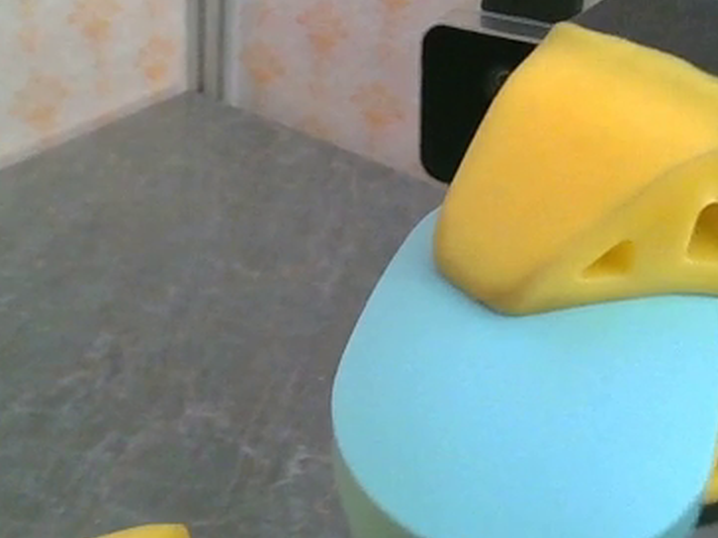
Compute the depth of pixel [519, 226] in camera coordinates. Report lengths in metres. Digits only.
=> 0.083
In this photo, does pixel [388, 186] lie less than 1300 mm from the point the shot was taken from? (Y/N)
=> Y
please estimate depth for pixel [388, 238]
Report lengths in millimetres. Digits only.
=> 662
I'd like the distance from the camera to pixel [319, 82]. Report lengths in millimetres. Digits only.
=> 817
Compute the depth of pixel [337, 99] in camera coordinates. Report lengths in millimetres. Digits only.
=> 816
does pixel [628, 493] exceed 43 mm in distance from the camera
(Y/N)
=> Y
